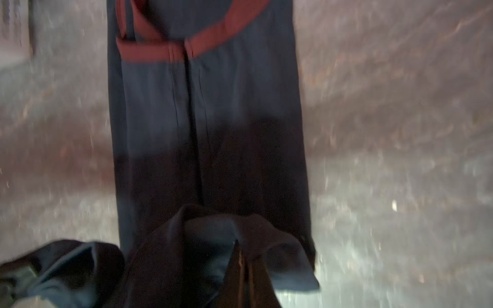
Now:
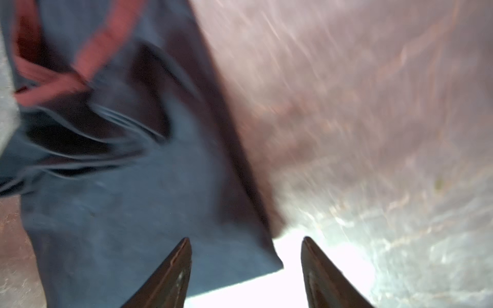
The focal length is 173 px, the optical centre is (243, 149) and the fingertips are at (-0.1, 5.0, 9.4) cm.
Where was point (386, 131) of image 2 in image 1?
[440, 79]
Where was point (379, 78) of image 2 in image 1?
[439, 40]
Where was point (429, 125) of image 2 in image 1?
[472, 76]
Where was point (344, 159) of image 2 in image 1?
[406, 98]
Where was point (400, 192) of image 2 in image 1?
[446, 124]
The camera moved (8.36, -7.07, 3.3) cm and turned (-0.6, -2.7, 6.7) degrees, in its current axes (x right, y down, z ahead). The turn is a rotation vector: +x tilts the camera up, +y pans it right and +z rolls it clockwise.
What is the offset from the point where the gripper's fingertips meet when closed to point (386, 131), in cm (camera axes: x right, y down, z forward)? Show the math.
In image 1: (440, 79)
Lens distortion: small
Without the rotation = (440, 79) rotated by (0.6, 2.7, -6.7) degrees = (450, 48)
Parallax in y = 48 - 131 = -83 px
Pixels from centre = 48 - 149 = -101 px
Depth = (focal length * move down - pixels from centre * move ahead) / parallax = (173 * (-7.07) - (-101) * 3.3) / (-83) = (-1223.11 - (-333.3)) / (-83) = -889.81 / (-83) = 10.7 cm
Right of the camera = (x - centre x) * depth / focal length = (386 - 243) * 10.7 / 173 = 8.8 cm
Down from the camera = (y - centre y) * depth / focal length = (131 - 149) * 10.7 / 173 = -1.1 cm
Offset = (right, down, depth) - fingertips = (8.8, -1.1, 10.7) - (-0.1, 5.0, 9.4) = (8.9, -6.1, 1.3) cm
Between the fingers? no
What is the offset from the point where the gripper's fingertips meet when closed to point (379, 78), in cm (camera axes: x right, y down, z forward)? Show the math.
In image 1: (439, 40)
Lens distortion: small
Without the rotation = (439, 40) rotated by (0.6, 2.7, -6.7) degrees = (445, 7)
Parallax in y = 7 - 78 = -71 px
Pixels from centre = 7 - 149 = -142 px
Depth = (focal length * move down - pixels from centre * move ahead) / parallax = (173 * (-7.07) - (-142) * 3.3) / (-71) = (-1223.11 - (-468.6)) / (-71) = -754.51 / (-71) = 10.6 cm
Right of the camera ≈ 8.4 cm
Down from the camera ≈ -4.1 cm
Offset = (right, down, depth) - fingertips = (8.4, -4.1, 10.6) - (-0.1, 5.0, 9.4) = (8.5, -9.1, 1.2) cm
Between the fingers? no
